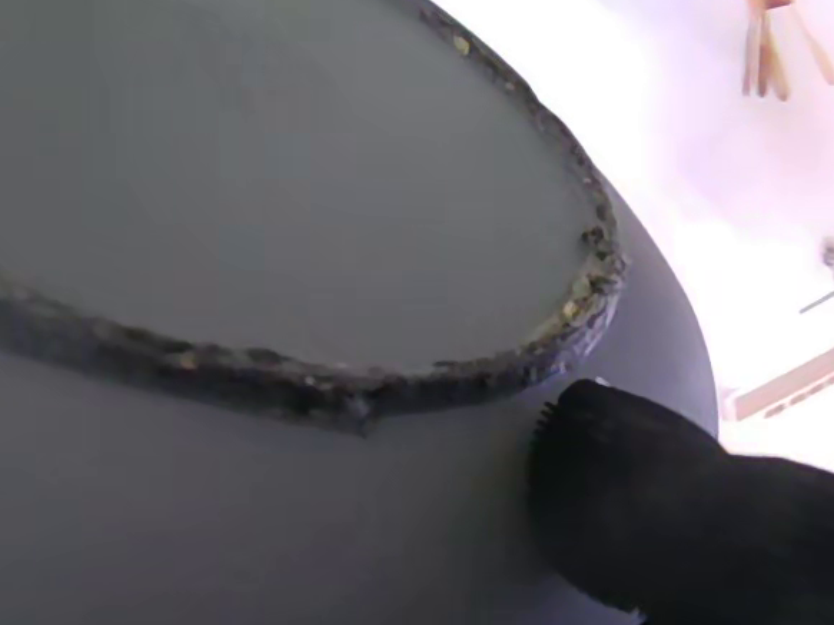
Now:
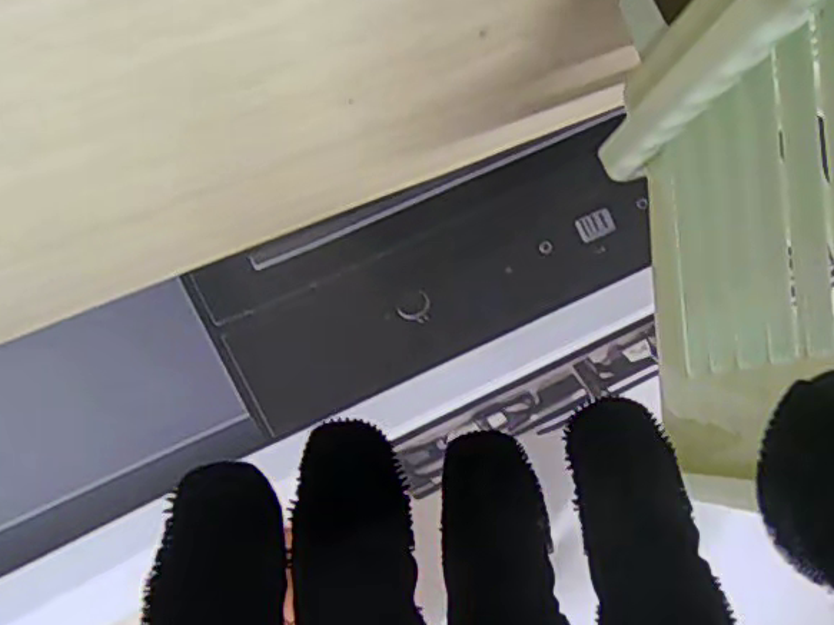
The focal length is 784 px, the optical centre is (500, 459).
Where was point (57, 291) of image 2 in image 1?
out of view
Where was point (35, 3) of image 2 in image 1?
out of view
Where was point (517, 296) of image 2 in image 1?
out of view
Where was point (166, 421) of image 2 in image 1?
out of view
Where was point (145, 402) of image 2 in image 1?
out of view
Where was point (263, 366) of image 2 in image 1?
out of view
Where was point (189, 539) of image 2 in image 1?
on the gripper
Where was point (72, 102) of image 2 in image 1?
out of view
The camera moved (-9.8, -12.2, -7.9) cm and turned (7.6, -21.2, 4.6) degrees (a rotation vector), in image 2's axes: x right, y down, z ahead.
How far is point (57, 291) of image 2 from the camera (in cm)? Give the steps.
Same point in image 1: out of view, so can't triangulate
Depth by eye ≈ 38.0 cm
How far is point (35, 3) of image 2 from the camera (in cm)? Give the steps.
Same point in image 1: out of view, so can't triangulate
Depth by eye ≈ 17.8 cm
